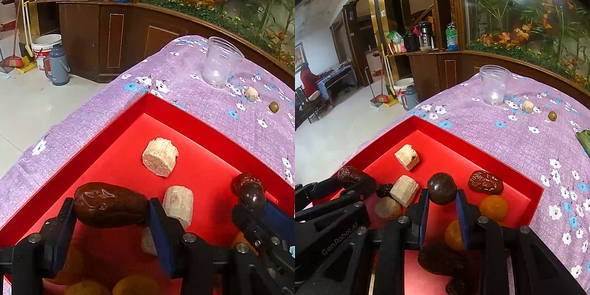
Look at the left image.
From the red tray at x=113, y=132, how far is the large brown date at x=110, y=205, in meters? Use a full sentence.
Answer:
distance from the red tray at x=113, y=132 to the large brown date at x=110, y=205 is roughly 0.101 m
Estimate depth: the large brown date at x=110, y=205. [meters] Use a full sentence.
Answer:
The distance between the lens and the large brown date at x=110, y=205 is 0.099 m.
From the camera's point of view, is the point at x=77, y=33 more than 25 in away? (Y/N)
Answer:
Y
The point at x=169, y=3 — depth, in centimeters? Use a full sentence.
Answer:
The point at x=169, y=3 has a depth from the camera of 99.1 cm.
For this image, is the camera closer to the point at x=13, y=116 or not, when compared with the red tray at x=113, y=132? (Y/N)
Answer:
N
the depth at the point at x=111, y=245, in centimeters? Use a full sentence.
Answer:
In camera coordinates, the point at x=111, y=245 has a depth of 13.4 cm.
